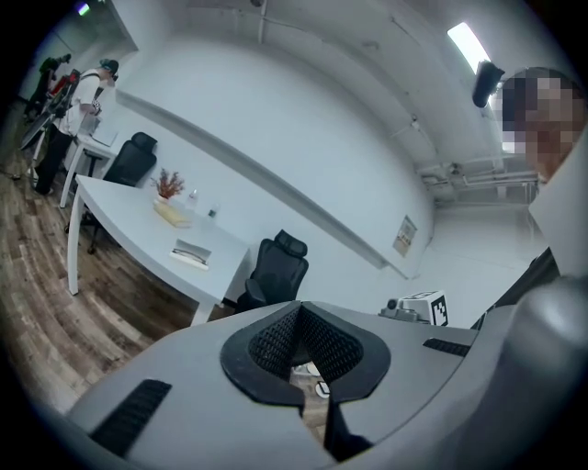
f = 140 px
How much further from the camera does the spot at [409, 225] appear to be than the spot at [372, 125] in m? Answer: 0.34 meters.
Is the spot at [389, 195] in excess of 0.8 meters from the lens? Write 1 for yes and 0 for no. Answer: 1
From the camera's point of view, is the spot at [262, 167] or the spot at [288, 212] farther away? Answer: The spot at [288, 212].
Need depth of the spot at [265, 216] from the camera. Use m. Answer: 1.39 meters.
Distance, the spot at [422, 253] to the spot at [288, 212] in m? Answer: 2.44 meters.
